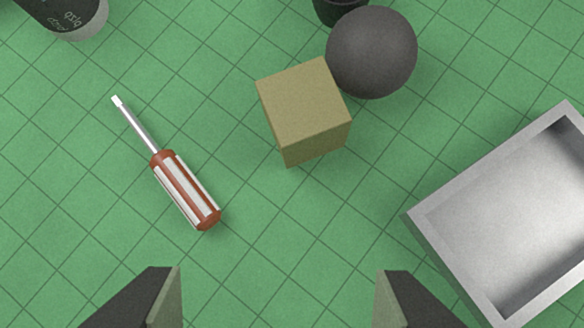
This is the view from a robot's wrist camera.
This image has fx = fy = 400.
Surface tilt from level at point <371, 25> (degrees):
9
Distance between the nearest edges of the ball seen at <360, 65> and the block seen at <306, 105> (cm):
0.7
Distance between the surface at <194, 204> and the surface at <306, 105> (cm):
10.8
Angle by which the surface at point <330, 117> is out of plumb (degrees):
90
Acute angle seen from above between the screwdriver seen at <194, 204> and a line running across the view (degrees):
51
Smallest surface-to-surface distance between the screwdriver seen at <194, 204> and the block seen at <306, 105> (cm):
5.8
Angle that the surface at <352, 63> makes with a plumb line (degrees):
41
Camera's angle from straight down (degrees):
13
